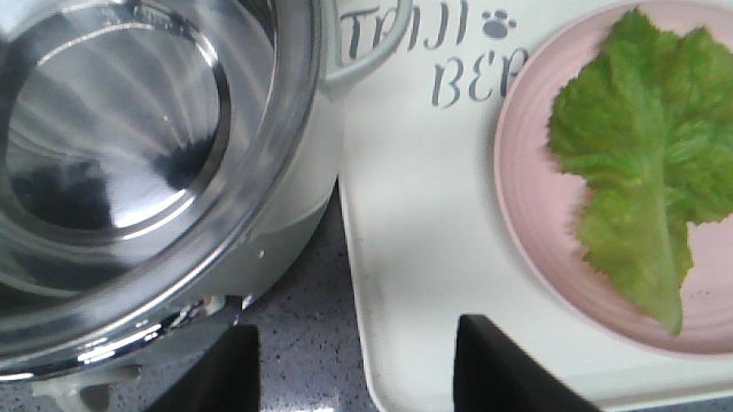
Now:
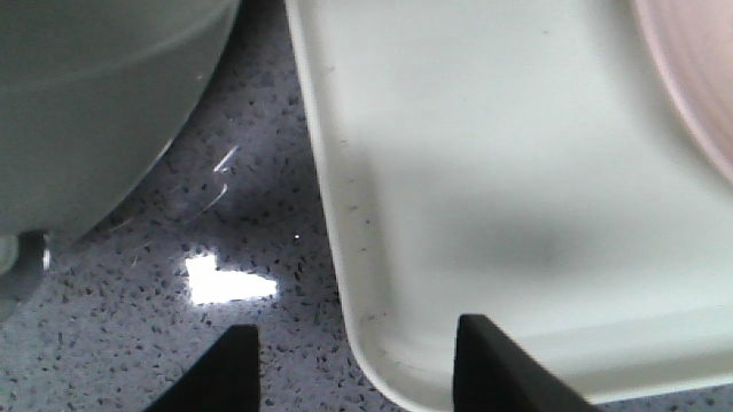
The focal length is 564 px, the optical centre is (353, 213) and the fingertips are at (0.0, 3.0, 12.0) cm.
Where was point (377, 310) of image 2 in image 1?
[382, 371]
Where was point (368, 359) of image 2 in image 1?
[378, 398]
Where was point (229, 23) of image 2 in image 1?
[314, 215]
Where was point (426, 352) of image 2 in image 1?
[410, 398]
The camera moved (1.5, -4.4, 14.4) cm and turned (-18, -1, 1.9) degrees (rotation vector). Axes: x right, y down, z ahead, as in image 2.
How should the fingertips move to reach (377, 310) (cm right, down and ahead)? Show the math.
Match in image 1: (382, 371)
Lens distortion: small
Corrected for the turn = (382, 371) rotated by (18, 1, -1.9) degrees = (393, 189)
Disparity in y = 189 − 310 = -121 px
Pixels from centre = 189 − 213 = -24 px
Depth = (focal length × move down − pixels from centre × move ahead) / disparity = (564 × (-4.4) − (-24) × 14.4) / (-121) = (-2481.6 − (-345.6)) / (-121) = -2136 / (-121) = 17.7 cm
Right of the camera = (x − centre x) × depth / focal length = (377 − 353) × 17.7 / 564 = 0.8 cm
Down from the camera = (y − centre y) × depth / focal length = (310 − 213) × 17.7 / 564 = 3.0 cm
From the fingertips = (right, down, depth) − fingertips = (0.8, 3.0, 17.7) − (0.0, 3.0, 12.0) = (0.8, 0.0, 5.7) cm
Between the fingers? no
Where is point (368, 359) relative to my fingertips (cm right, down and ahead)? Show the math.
Match in image 1: (378, 398)
Lens distortion: small
Corrected for the turn = (378, 398) rotated by (18, 1, -1.9) degrees = (389, 214)
Disparity in y = 214 − 359 = -145 px
Pixels from centre = 214 − 213 = 1 px
Depth = (focal length × move down − pixels from centre × move ahead) / disparity = (564 × (-4.4) − 1 × 14.4) / (-145) = (-2481.6 − 14.4) / (-145) = -2496 / (-145) = 17.2 cm
Right of the camera = (x − centre x) × depth / focal length = (368 − 353) × 17.2 / 564 = 0.5 cm
Down from the camera = (y − centre y) × depth / focal length = (359 − 213) × 17.2 / 564 = 4.5 cm
From the fingertips = (right, down, depth) − fingertips = (0.5, 4.5, 17.2) − (0.0, 3.0, 12.0) = (0.5, 1.5, 5.2) cm
Between the fingers? no
